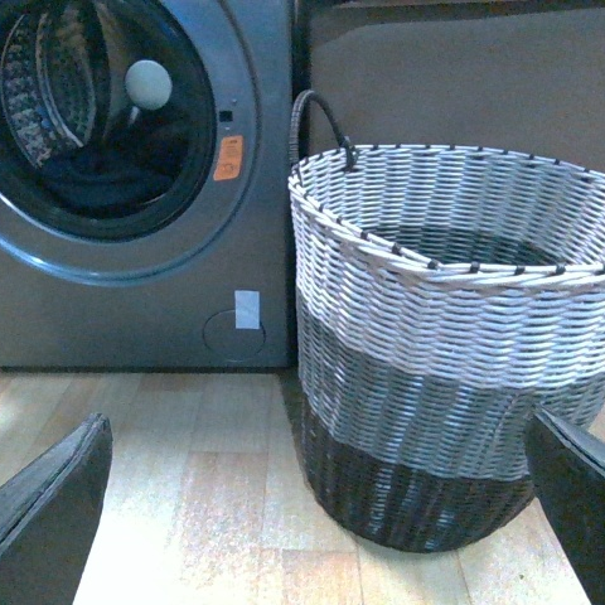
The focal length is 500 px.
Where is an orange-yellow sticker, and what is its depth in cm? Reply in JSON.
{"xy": [231, 154], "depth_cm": 69.5}
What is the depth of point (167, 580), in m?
0.616
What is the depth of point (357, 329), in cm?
49.9
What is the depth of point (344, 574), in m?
0.619
